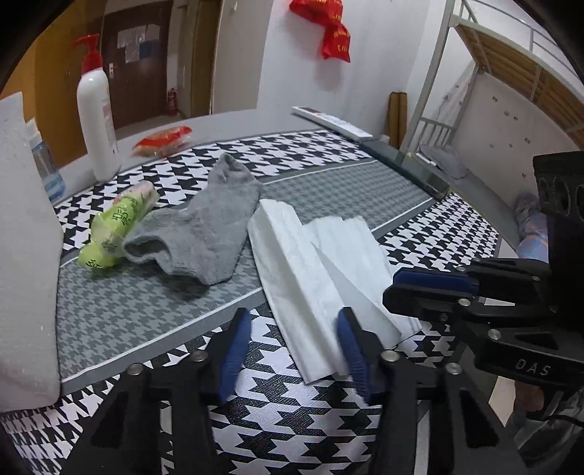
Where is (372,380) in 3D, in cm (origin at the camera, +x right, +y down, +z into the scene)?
(2.8, 4.4, 6.7)

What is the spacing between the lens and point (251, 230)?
0.163 m

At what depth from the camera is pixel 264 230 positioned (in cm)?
15.4

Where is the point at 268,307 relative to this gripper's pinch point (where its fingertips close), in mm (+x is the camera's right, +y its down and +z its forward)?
(-16, -2, 6)

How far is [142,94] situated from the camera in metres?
2.119

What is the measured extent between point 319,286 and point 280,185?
0.132 meters

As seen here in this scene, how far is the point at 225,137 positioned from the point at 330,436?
0.366m

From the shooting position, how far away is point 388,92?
155.2cm

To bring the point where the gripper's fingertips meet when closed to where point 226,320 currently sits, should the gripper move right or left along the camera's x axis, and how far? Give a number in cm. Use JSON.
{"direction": "left", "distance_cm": 4.0}

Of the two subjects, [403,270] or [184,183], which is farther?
[184,183]

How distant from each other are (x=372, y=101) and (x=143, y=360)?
2.149 m

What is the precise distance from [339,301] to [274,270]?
4.5 centimetres

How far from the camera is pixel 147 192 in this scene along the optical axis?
0.511ft

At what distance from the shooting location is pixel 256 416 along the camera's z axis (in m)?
0.093

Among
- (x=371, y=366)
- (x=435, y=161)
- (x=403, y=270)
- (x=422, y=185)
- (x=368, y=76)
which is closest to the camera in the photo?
(x=371, y=366)

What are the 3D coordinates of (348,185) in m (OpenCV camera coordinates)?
(0.064, -0.081, 0.250)

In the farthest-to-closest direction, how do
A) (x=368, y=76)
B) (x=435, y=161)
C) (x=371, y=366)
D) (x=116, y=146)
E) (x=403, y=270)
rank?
(x=368, y=76) > (x=435, y=161) > (x=116, y=146) > (x=403, y=270) > (x=371, y=366)

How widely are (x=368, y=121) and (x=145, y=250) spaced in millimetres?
2127

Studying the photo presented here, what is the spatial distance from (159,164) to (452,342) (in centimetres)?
35.8

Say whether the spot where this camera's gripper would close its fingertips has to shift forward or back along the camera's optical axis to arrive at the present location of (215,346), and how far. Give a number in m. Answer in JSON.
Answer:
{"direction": "back", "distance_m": 0.047}

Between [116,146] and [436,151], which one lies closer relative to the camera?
[116,146]

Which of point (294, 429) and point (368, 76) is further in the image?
point (368, 76)

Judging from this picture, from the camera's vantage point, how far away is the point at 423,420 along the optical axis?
95 millimetres

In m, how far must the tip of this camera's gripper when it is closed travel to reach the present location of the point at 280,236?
0.050

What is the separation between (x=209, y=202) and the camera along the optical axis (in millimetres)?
161

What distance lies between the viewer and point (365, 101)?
4.900 feet

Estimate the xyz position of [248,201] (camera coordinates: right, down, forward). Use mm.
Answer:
(-38, -44, 182)
